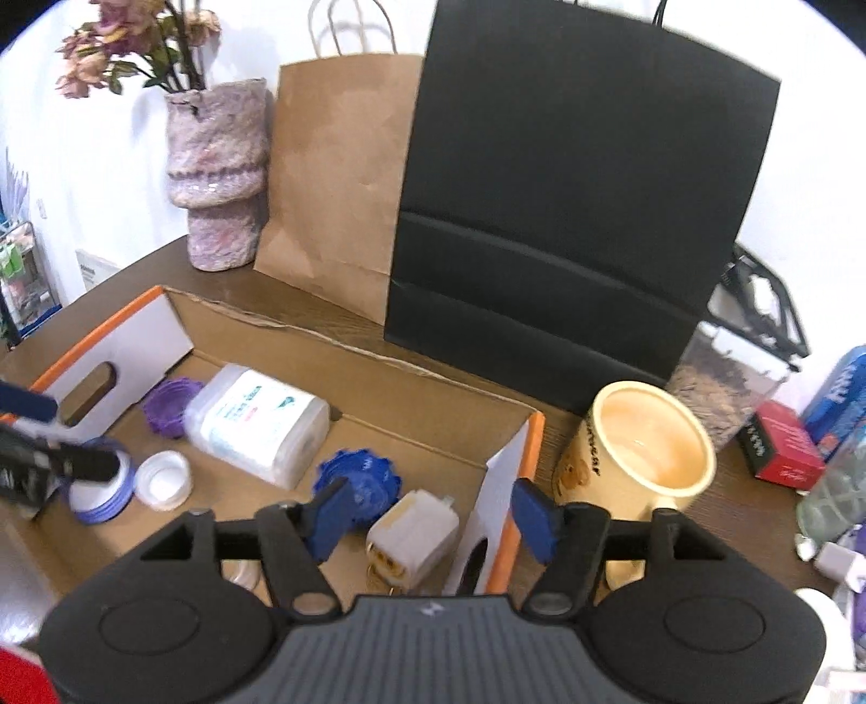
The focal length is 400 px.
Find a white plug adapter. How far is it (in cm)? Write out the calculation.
Location: (414, 528)
Edges: (386, 512), (439, 562)
Size in pixels = sqrt((439 - 386)^2 + (562 - 512)^2) = 73 px
Actual size ≈ 3.9 cm
Depth = focal length * actual size / size in pixels = 400 * 3.9 / 73 = 21.4 cm
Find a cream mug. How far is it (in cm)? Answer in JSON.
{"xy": [644, 450], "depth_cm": 26.9}
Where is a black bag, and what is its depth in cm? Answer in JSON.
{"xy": [569, 206], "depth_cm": 25.1}
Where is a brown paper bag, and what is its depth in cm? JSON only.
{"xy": [336, 190], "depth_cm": 35.3}
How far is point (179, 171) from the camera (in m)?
0.342
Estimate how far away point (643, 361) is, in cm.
29.2
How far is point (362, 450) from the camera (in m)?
0.259
